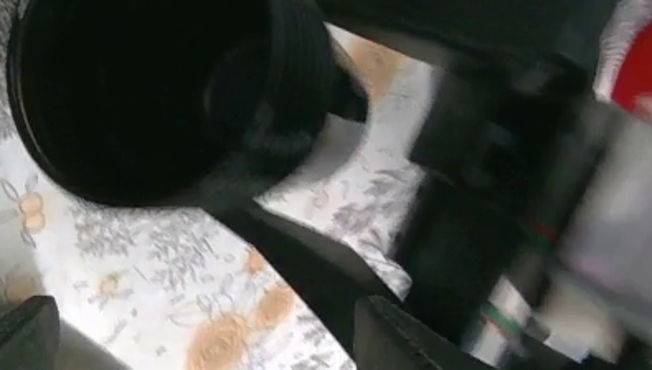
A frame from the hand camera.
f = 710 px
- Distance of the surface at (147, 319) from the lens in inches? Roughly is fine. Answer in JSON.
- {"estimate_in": 13}
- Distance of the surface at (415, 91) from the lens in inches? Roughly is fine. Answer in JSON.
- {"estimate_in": 17}
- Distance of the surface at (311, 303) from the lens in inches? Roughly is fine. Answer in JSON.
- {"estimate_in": 9}
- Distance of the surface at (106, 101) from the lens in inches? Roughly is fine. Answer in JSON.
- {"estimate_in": 9}
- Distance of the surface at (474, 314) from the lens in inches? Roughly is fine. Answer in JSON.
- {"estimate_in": 8}
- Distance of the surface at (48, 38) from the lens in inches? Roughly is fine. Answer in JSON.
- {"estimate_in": 8}
